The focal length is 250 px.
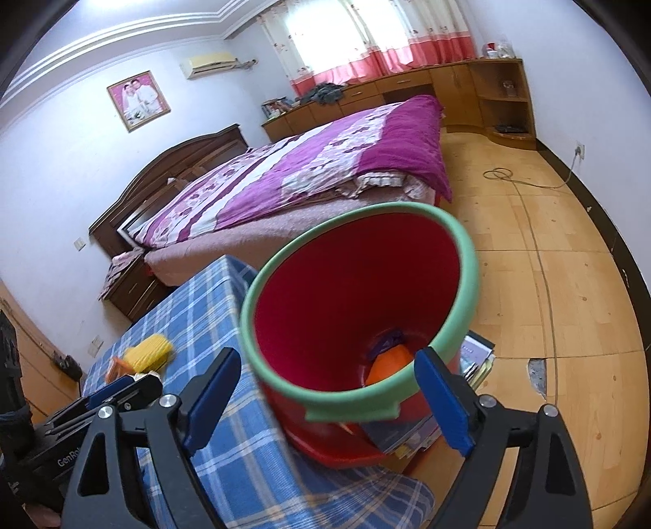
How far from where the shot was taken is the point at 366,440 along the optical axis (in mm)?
342

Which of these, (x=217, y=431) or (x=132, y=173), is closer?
(x=217, y=431)

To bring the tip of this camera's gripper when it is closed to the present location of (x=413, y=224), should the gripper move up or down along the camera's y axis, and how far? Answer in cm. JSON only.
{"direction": "up", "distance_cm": 10.5}

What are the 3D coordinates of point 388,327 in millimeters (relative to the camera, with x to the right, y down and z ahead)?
(111, 80, 433)

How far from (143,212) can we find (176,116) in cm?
120.0

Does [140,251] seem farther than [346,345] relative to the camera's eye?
Yes

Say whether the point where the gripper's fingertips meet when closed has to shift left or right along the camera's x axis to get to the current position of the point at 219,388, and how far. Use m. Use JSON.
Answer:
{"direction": "left", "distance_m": 0.043}

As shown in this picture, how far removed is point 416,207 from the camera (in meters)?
0.256

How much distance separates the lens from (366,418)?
0.542ft

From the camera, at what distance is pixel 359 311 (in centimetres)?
41.8

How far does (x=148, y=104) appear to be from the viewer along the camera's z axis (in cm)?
154.4

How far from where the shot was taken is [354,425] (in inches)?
14.57

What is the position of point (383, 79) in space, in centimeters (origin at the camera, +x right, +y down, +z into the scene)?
(62.3, -223.4, 200.9)

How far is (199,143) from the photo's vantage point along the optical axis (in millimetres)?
2139

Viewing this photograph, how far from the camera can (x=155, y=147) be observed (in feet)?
5.764

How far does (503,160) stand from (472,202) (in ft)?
2.376

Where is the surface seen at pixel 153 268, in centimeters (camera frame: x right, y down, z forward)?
(-126.7, -10.6, 150.6)

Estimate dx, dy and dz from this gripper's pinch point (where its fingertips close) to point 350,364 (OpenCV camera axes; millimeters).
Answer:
(41, 108, 295)

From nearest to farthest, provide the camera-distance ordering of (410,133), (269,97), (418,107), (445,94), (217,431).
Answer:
1. (217,431)
2. (410,133)
3. (418,107)
4. (445,94)
5. (269,97)

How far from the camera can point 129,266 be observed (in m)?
1.430

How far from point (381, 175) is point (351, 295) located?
342 mm

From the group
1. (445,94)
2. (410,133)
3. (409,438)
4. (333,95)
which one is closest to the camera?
(409,438)

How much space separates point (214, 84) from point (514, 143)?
339.1 cm

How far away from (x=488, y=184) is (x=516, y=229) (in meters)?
0.499

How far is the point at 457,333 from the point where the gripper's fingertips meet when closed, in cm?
9.3

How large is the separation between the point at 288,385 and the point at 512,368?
0.706 metres

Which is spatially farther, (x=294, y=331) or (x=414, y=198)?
(x=414, y=198)
